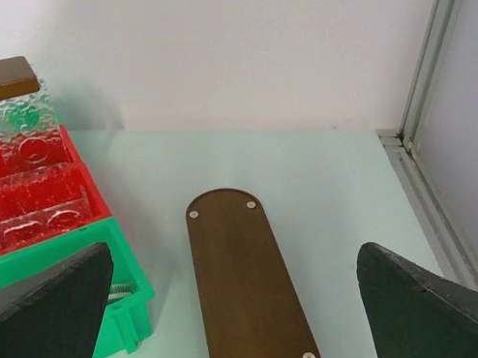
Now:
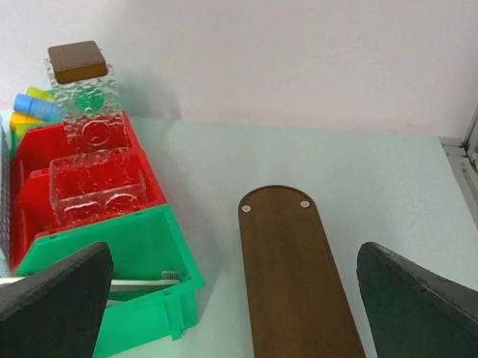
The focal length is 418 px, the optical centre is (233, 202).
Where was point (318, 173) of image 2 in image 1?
[263, 173]
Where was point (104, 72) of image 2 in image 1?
[37, 87]
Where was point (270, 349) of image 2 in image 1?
[225, 352]
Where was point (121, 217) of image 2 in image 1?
[65, 234]
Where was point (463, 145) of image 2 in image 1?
[399, 135]
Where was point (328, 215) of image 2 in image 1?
[275, 213]
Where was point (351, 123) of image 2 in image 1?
[293, 122]
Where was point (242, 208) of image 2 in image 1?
[189, 214]
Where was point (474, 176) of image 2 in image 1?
[411, 164]
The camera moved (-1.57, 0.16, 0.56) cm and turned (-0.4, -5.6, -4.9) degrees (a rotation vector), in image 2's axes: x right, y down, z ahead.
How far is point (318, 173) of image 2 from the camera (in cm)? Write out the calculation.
Match in image 1: (263, 173)
Lens distortion: small
Without the rotation = (263, 173) rotated by (0.4, 5.6, 4.9) degrees = (307, 174)
Parallax in x = 307 - 318 = -11 px
Pixels from centre = 307 - 233 = 74 px
Depth = (focal length · move right - pixels from centre · move ahead) / parallax = (418 · (-1.57) - 74 · 0.56) / (-11) = (-656.26 - 41.44) / (-11) = -697.7 / (-11) = 63.4 cm
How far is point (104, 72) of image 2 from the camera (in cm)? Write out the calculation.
Match in image 1: (37, 87)
Lens distortion: small
Without the rotation = (37, 87) rotated by (0.4, 5.6, 4.9) degrees = (95, 74)
Parallax in x = 95 - 104 = -9 px, too small to triangulate
Depth by eye ≈ 49.9 cm
